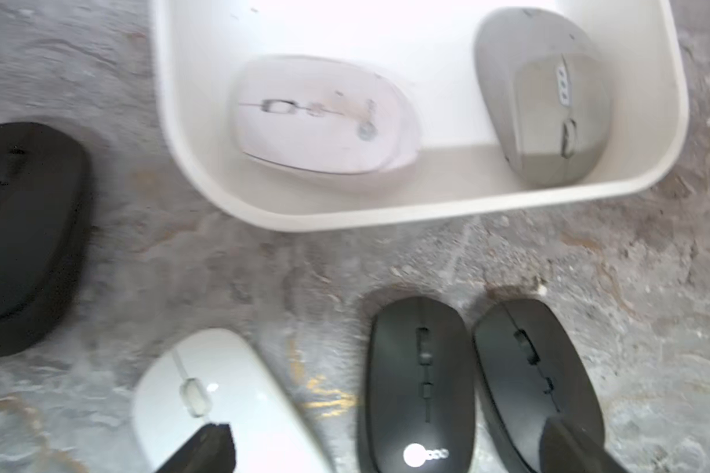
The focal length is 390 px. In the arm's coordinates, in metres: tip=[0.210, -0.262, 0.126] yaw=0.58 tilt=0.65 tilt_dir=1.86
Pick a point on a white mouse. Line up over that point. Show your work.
White mouse: pixel (325, 122)
Where the gripper would land: (339, 348)
Gap right in the picture ~ -0.012 m
Gap up in the picture ~ 0.106 m
Picture right, in the arm's axes = (cos(yaw), sin(yaw)) = (cos(0.58), sin(0.58)) = (0.836, 0.548)
Picture up, in the arm's axes = (-sin(yaw), cos(yaw)) = (-0.548, 0.836)
Move = gap right * picture right + gap up * picture up = -0.012 * (0.836, 0.548) + 0.106 * (-0.548, 0.836) = (-0.068, 0.082) m
New position = tip + move = (0.210, -0.262) + (-0.068, 0.082) = (0.142, -0.180) m
Distance to move = sqrt((-0.068)**2 + 0.082**2) = 0.107 m
Lined up to begin with (within 0.02 m)? 0.107 >= 0.02, so no
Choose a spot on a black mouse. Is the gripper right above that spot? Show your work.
Black mouse: pixel (417, 395)
Where the gripper would land: (339, 348)
Gap right in the picture ~ 0.035 m
Gap up in the picture ~ -0.017 m
Picture right, in the arm's axes = (cos(yaw), sin(yaw)) = (cos(0.58), sin(0.58)) = (0.836, 0.548)
Picture up, in the arm's axes = (-sin(yaw), cos(yaw)) = (-0.548, 0.836)
Move = gap right * picture right + gap up * picture up = 0.035 * (0.836, 0.548) + (-0.017) * (-0.548, 0.836) = (0.039, 0.005) m
New position = tip + move = (0.210, -0.262) + (0.039, 0.005) = (0.249, -0.257) m
Distance to move = sqrt(0.039**2 + 0.005**2) = 0.039 m
Lined up (within 0.02 m)? 0.039 >= 0.02, so no
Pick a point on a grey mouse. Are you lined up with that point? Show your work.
Grey mouse: pixel (542, 68)
Where the gripper would land: (339, 348)
Gap right in the picture ~ 0.101 m
Gap up in the picture ~ 0.138 m
Picture right, in the arm's axes = (cos(yaw), sin(yaw)) = (cos(0.58), sin(0.58)) = (0.836, 0.548)
Picture up, in the arm's axes = (-sin(yaw), cos(yaw)) = (-0.548, 0.836)
Move = gap right * picture right + gap up * picture up = 0.101 * (0.836, 0.548) + 0.138 * (-0.548, 0.836) = (0.009, 0.171) m
New position = tip + move = (0.210, -0.262) + (0.009, 0.171) = (0.219, -0.091) m
Distance to move = sqrt(0.009**2 + 0.171**2) = 0.171 m
Lined up (within 0.02 m)? 0.171 >= 0.02, so no
